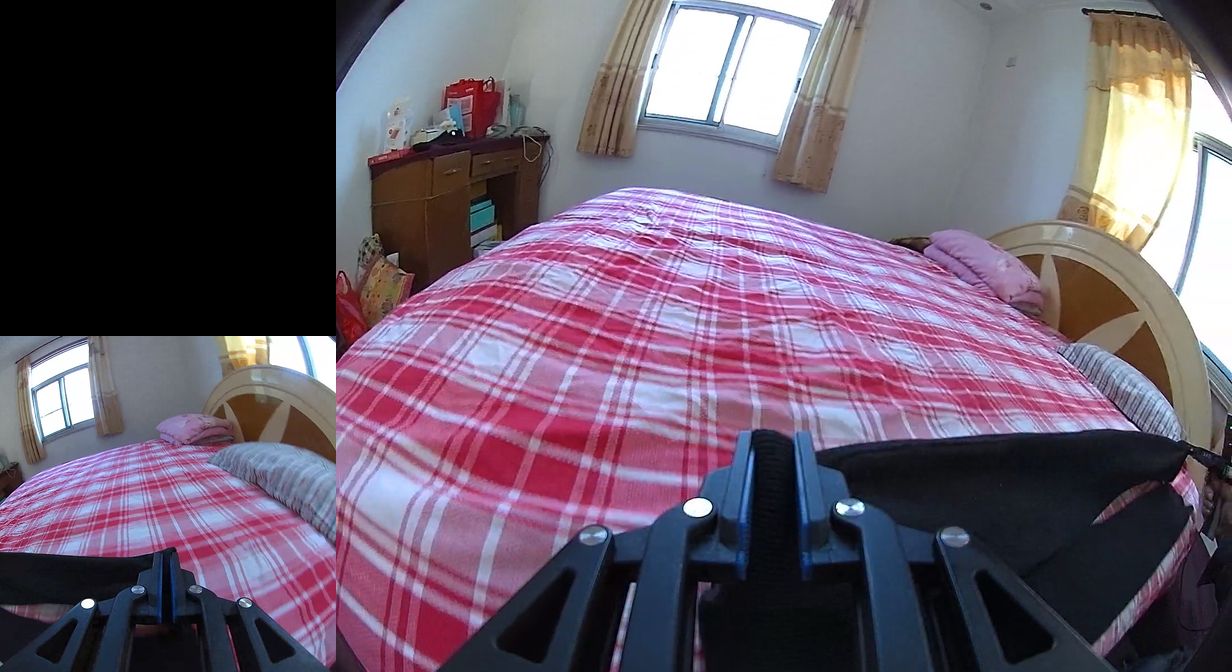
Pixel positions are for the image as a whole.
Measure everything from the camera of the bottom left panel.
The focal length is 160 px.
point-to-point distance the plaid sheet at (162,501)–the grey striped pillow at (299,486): 37.1cm.
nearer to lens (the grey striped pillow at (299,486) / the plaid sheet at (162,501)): The grey striped pillow.
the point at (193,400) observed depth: 195.2cm.
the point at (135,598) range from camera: 6.6cm.
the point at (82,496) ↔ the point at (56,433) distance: 208.2cm.
